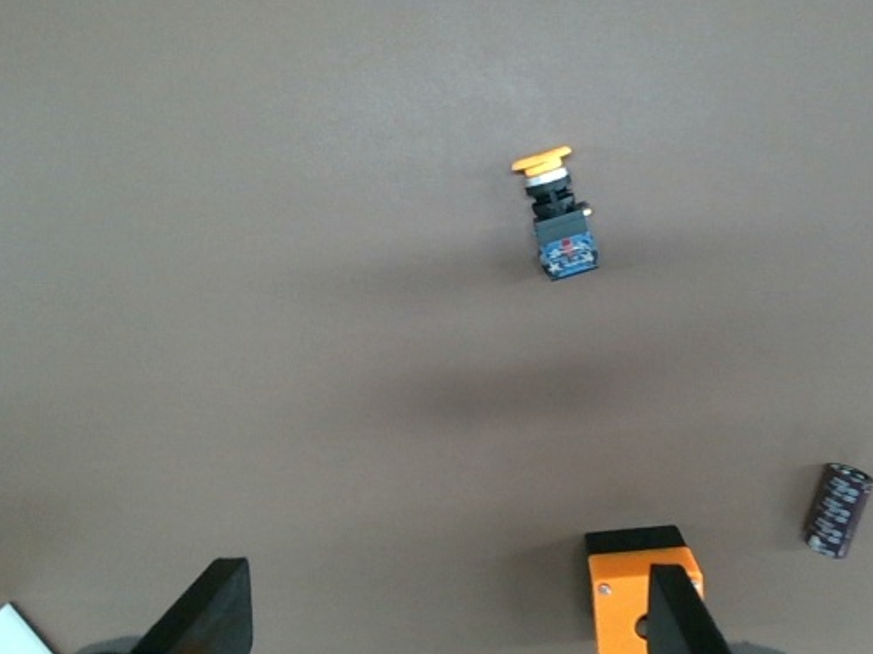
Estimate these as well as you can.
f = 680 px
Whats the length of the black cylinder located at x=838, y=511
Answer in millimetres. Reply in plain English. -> The estimated length of the black cylinder located at x=838, y=511 is 67 mm.
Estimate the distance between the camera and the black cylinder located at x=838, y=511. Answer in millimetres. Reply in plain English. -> The camera's distance to the black cylinder located at x=838, y=511 comes out to 478 mm.
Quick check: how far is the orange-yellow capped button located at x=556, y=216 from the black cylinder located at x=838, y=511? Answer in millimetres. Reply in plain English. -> The real-world distance between the orange-yellow capped button located at x=556, y=216 and the black cylinder located at x=838, y=511 is approximately 290 mm.
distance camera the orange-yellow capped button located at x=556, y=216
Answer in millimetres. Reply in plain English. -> The camera sees the orange-yellow capped button located at x=556, y=216 at a depth of 430 mm.
